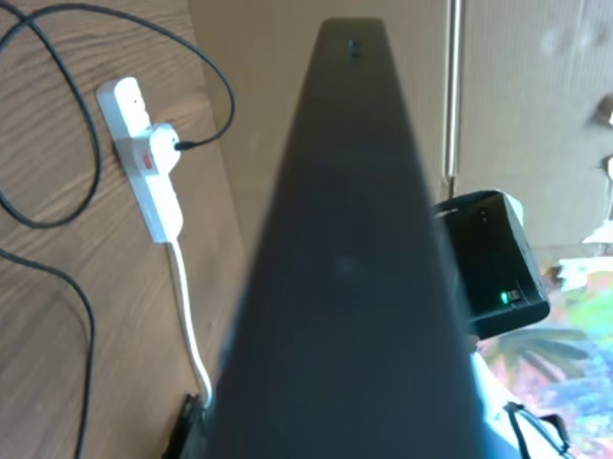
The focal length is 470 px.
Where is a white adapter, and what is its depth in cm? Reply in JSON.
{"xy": [150, 155], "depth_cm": 52.9}
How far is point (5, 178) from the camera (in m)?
0.373
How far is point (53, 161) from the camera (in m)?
0.432
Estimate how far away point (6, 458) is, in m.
0.358
